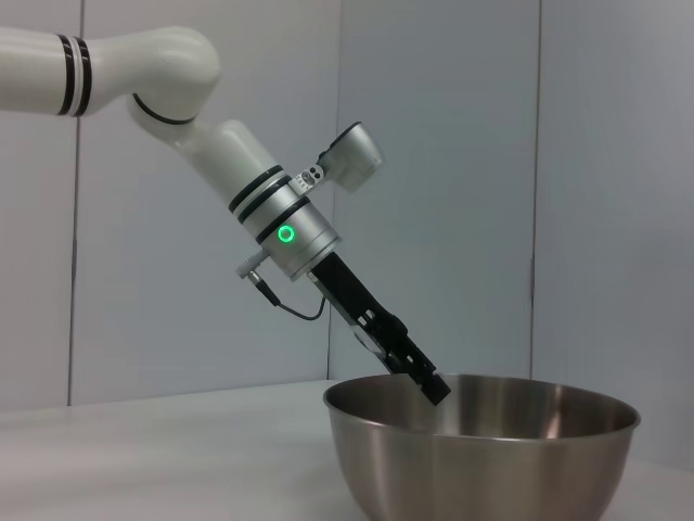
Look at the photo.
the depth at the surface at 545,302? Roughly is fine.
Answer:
It's 77 cm away.
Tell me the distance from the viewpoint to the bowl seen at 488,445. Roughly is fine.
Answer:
It's 38 cm away.
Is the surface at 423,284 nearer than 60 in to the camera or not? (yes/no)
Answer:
Yes.
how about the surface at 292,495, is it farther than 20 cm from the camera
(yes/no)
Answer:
Yes.
